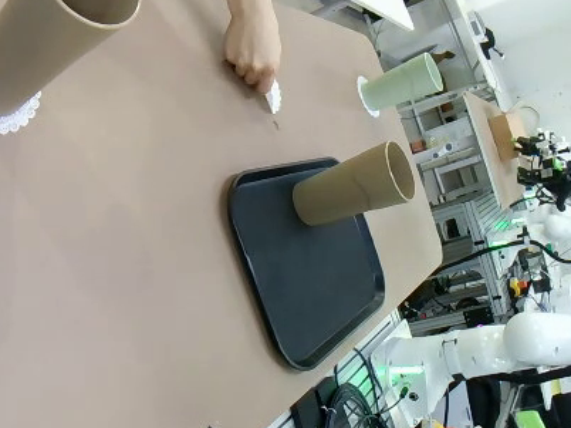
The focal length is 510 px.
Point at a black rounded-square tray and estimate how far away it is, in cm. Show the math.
Pixel: (317, 280)
Edge pixels: (276, 167), (340, 342)
Size in pixels = √((340 − 276)² + (342 − 167)²) = 186 px
True size ≈ 26.5 cm
Distance = focal length × true size / size in pixels = 510 × 26.5 / 186 = 72.7 cm
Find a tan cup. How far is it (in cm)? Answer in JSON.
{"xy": [43, 10], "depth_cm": 25.7}
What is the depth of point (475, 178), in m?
2.930
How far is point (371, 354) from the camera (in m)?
1.135
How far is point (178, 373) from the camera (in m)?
0.485
